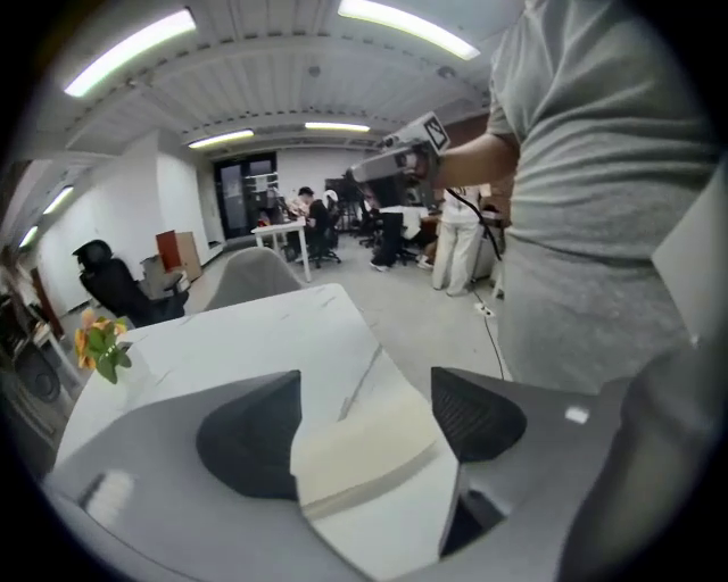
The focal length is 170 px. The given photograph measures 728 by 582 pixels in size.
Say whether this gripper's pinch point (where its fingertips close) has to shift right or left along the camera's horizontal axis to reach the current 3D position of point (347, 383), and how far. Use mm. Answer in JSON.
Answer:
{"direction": "left", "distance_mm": 35}

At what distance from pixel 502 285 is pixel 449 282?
2.008 ft

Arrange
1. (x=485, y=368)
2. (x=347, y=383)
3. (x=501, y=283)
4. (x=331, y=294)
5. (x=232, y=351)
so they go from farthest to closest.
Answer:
1. (x=501, y=283)
2. (x=485, y=368)
3. (x=331, y=294)
4. (x=232, y=351)
5. (x=347, y=383)

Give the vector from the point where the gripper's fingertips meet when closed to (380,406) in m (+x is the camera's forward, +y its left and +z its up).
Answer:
(0.071, -0.007, -0.090)

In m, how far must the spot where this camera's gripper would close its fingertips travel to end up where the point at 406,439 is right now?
0.122

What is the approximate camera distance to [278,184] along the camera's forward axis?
4.155m

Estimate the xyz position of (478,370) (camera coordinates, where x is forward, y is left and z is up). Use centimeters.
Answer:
(99.2, -75.7, -56.9)

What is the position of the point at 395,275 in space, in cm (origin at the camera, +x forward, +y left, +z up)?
(235.5, -38.2, 16.4)

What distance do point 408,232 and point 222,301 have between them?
7.804 feet

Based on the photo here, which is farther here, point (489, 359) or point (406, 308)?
point (406, 308)

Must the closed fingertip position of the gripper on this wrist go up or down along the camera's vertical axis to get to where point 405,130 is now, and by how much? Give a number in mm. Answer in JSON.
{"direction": "up", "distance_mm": 309}

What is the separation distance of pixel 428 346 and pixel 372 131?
15.598ft

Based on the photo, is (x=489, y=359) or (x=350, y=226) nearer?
(x=489, y=359)

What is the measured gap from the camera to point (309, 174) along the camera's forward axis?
427.6 centimetres

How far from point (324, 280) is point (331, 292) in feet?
6.343

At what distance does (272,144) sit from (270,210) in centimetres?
334.7

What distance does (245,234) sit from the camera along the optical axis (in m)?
4.487

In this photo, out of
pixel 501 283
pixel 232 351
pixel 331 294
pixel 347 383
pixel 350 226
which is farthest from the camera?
pixel 350 226

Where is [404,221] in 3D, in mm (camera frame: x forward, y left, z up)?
(2415, -541, 984)

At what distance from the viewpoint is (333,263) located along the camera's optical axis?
9.289ft

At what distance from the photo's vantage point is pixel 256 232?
5.455 ft

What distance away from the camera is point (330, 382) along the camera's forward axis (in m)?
0.211

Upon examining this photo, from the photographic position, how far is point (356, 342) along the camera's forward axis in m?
0.269

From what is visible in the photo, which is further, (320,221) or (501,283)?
(320,221)

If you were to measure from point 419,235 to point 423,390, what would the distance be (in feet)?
7.048

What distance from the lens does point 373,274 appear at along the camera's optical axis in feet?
7.845

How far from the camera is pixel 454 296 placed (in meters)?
1.834
